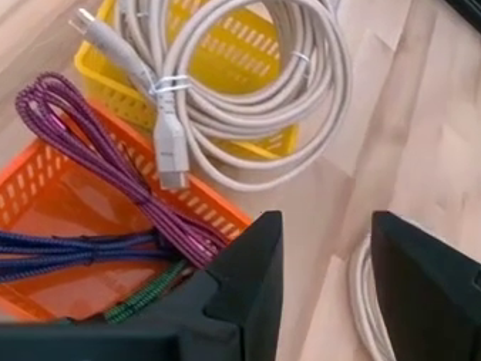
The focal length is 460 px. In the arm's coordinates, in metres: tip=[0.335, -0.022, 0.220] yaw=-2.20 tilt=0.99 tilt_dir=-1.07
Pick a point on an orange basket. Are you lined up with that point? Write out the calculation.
Orange basket: pixel (59, 199)
Where the gripper would land if it went straight down: (105, 341)
Offset right in the image: about -0.044 m
Offset up in the image: about 0.079 m
Image right, in the arm's axes = (cos(yaw), sin(yaw)) = (cos(-2.20), sin(-2.20)) = (-0.589, -0.808)
Image up, in the arm's axes = (-sin(yaw), cos(yaw)) = (0.808, -0.589)
Move = offset right * image right + offset up * image up = -0.044 * (-0.589, -0.808) + 0.079 * (0.808, -0.589) = (0.090, -0.011) m
Target = tip + move = (0.335, -0.022) + (0.090, -0.011) = (0.425, -0.033) m
Distance to move = sqrt(0.090^2 + (-0.011)^2) = 0.091 m
Lined up (within 0.02 m)? 0.091 >= 0.02, so no
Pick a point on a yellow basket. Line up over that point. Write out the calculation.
Yellow basket: pixel (235, 53)
Where the gripper would land if it went straight down: (105, 341)
Offset right in the image: about 0.056 m
Offset up in the image: about 0.225 m
Image right, in the arm's axes = (cos(yaw), sin(yaw)) = (cos(-2.20), sin(-2.20)) = (-0.589, -0.808)
Image up, in the arm's axes = (-sin(yaw), cos(yaw)) = (0.808, -0.589)
Move = offset right * image right + offset up * image up = 0.056 * (-0.589, -0.808) + 0.225 * (0.808, -0.589) = (0.149, -0.178) m
Target = tip + move = (0.335, -0.022) + (0.149, -0.178) = (0.484, -0.200) m
Distance to move = sqrt(0.149^2 + (-0.178)^2) = 0.232 m
Already lined up (within 0.02 m)? 0.232 >= 0.02, so no
